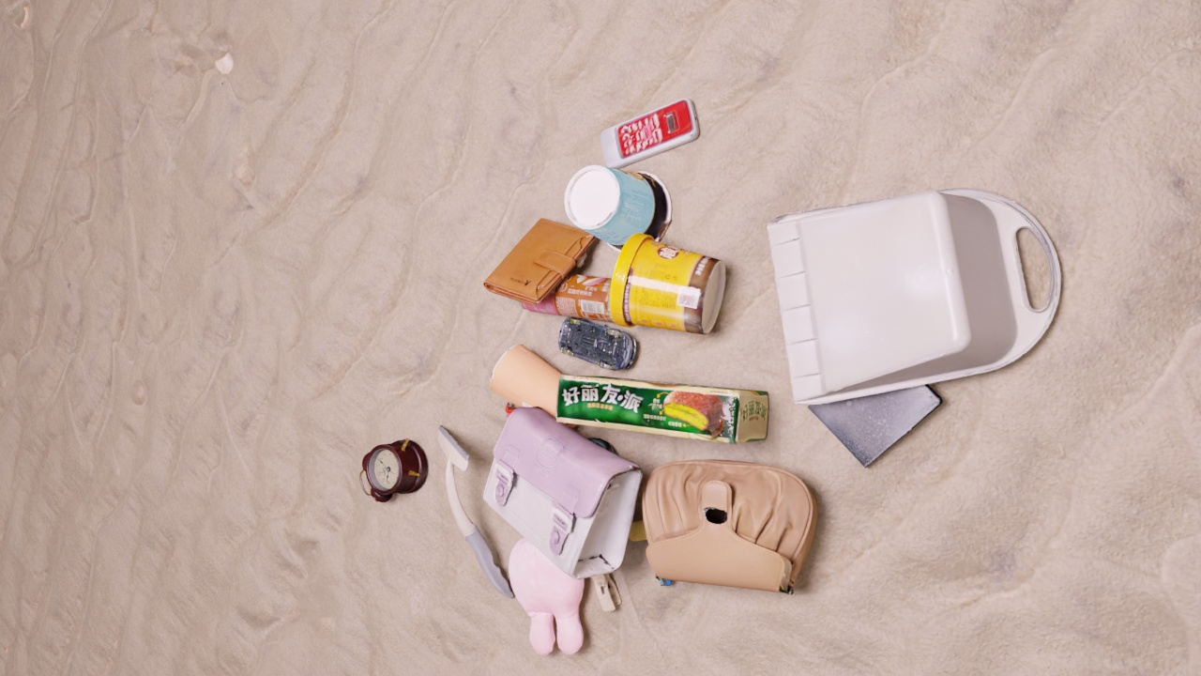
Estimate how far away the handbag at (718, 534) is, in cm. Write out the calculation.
Edges: (643, 523), (817, 523)
True span parallel to the image plane ≈ 20.3 cm
Apparent span = 817 - 643 = 174 px
Focal length ≈ 860 px
Depth = focal length * true span / apparent span = 860 * 20.3 / 174 = 100.3 cm
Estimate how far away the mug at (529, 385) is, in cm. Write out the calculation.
Edges: (492, 370), (558, 388)
True span parallel to the image plane ≈ 9.3 cm
Apparent span = sqrt((558 - 492)^2 + (388 - 370)^2) = 68 px
Depth = focal length * true span / apparent span = 860 * 9.3 / 68 = 117.6 cm
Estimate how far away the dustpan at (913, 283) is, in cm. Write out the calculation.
Edges: (780, 313), (1061, 268)
True span parallel to the image plane ≈ 31.2 cm
Apparent span = sqrt((1061 - 780)^2 + (313 - 268)^2) = 285 px
Depth = focal length * true span / apparent span = 860 * 31.2 / 285 = 94.1 cm
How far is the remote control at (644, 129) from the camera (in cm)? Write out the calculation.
Edges: (602, 152), (697, 116)
True span parallel to the image plane ≈ 13.3 cm
Apparent span = sqrt((697 - 602)^2 + (152 - 116)^2) = 102 px
Depth = focal length * true span / apparent span = 860 * 13.3 / 102 = 112.1 cm
